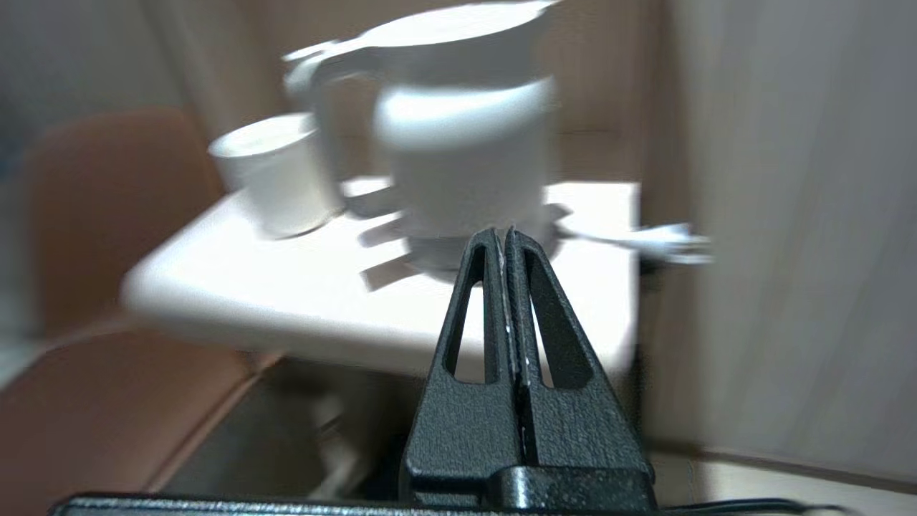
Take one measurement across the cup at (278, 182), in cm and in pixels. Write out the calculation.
Real size ≈ 13.4 cm
Edges: (257, 122), (297, 235)
Size in the image = √((297 - 257)² + (235 - 122)²) = 120 px
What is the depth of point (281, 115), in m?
0.711
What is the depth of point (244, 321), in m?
0.426
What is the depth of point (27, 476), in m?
0.631
